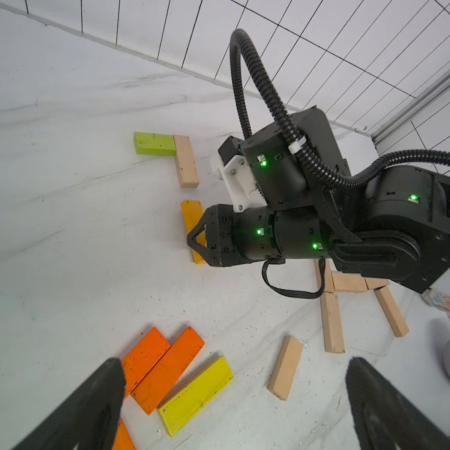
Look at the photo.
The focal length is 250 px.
Between the green block near (154,143) and the yellow block near (194,392), the one lying at greater depth is the green block.
Between the loose wood block near (285,366) and the orange block near (169,366), the one lying at greater depth is the loose wood block.
The span of the orange block near (169,366) from edge to edge is 30mm.
Between the loose wood block near (285,366) and the orange block near (169,366), the distance is 162mm.
From the image, the width of the yellow block near (194,392) is estimated at 30mm.
The direct distance between the green block near (154,143) and the yellow block near (194,392) works out to 326mm.
